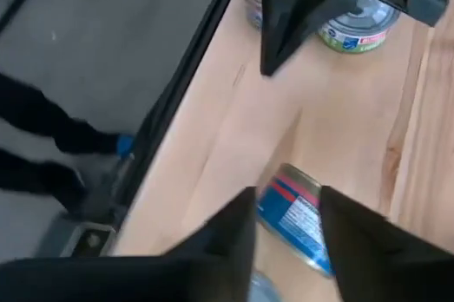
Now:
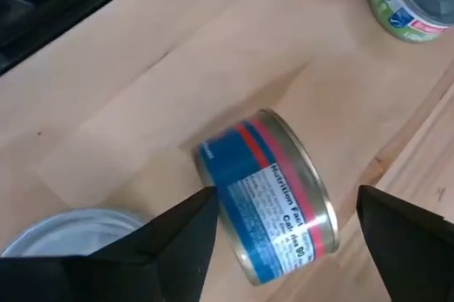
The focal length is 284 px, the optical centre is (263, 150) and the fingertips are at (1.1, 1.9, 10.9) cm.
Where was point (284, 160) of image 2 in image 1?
[304, 191]
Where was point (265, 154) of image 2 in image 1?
[291, 193]
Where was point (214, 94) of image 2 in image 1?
[249, 164]
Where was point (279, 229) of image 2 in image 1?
[320, 234]
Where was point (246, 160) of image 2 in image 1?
[282, 202]
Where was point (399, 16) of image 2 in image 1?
[348, 42]
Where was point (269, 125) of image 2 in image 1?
[287, 172]
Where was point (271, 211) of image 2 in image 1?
[310, 225]
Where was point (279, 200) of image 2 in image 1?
[311, 216]
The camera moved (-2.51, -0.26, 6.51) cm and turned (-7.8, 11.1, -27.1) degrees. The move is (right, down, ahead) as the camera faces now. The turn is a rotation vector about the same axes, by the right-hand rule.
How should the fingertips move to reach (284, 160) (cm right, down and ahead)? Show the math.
Same point in image 1: (304, 191)
Lens distortion: small
With the camera's turn undone = (304, 191) rotated by (7.8, -11.1, 27.1) degrees = (237, 154)
Parallax in x = 237 − 284 = -47 px
Pixels from centre = 237 − 263 = -26 px
Depth = (focal length × move right − pixels from centre × move ahead) / parallax = (284 × (-2.51) − (-26) × 6.51) / (-47) = (-712.84 − (-169.26)) / (-47) = -543.58 / (-47) = 11.6 cm
Right of the camera = (x − centre x) × depth / focal length = (284 − 263) × 11.6 / 284 = 0.9 cm
Down from the camera = (y − centre y) × depth / focal length = (160 − 150) × 11.6 / 284 = 0.4 cm
From the fingertips = (right, down, depth) − fingertips = (0.9, 0.4, 11.6) − (1.1, 1.9, 10.9) = (-0.2, -1.5, 0.7) cm
Between the fingers? maybe
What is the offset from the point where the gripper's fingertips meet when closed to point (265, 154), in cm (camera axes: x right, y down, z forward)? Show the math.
Same point in image 1: (291, 193)
Lens distortion: small
With the camera's turn undone = (291, 193) rotated by (7.8, -11.1, 27.1) degrees = (224, 151)
Parallax in x = 224 − 265 = -41 px
Pixels from centre = 224 − 263 = -39 px
Depth = (focal length × move right − pixels from centre × move ahead) / parallax = (284 × (-2.51) − (-39) × 6.51) / (-41) = (-712.84 − (-253.89)) / (-41) = -458.95 / (-41) = 11.2 cm
Right of the camera = (x − centre x) × depth / focal length = (265 − 263) × 11.2 / 284 = 0.1 cm
Down from the camera = (y − centre y) × depth / focal length = (154 − 150) × 11.2 / 284 = 0.2 cm
From the fingertips = (right, down, depth) − fingertips = (0.1, 0.2, 11.2) − (1.1, 1.9, 10.9) = (-1.0, -1.7, 0.3) cm
Between the fingers? maybe
